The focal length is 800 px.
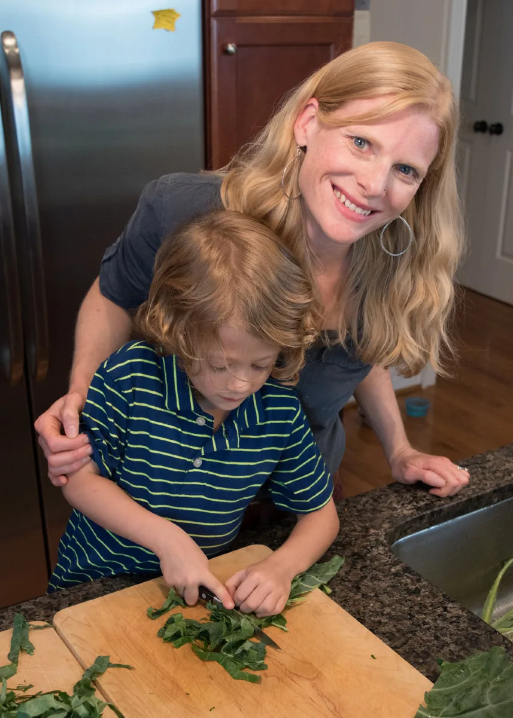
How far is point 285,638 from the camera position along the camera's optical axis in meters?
1.00

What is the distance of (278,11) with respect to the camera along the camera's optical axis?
228 centimetres

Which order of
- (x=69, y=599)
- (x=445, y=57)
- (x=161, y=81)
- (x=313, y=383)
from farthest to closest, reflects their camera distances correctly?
1. (x=445, y=57)
2. (x=161, y=81)
3. (x=313, y=383)
4. (x=69, y=599)

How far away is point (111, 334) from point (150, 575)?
1.41ft

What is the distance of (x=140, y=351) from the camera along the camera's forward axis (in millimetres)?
1167

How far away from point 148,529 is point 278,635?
0.22 metres

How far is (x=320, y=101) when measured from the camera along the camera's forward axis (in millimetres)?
1167

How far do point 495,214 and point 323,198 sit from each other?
13.4ft

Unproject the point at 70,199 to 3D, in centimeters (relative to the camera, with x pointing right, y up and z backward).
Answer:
(-48, 41, -207)

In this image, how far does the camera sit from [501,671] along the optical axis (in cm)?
93

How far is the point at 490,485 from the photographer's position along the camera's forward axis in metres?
1.40

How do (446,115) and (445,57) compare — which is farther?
(445,57)

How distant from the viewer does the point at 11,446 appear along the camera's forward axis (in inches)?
85.6

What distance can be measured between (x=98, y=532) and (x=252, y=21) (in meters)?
1.61

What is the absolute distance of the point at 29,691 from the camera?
888 mm

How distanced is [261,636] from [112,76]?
5.01 feet

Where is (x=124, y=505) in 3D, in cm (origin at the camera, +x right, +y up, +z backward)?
(-18, -20, -109)

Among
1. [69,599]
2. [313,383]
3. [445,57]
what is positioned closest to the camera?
[69,599]

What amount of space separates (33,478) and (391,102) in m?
1.58

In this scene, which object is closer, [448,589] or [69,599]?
[69,599]

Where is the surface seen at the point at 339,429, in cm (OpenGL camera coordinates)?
(16, -14, -156)

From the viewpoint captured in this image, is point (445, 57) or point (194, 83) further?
point (445, 57)

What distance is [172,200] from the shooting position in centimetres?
131
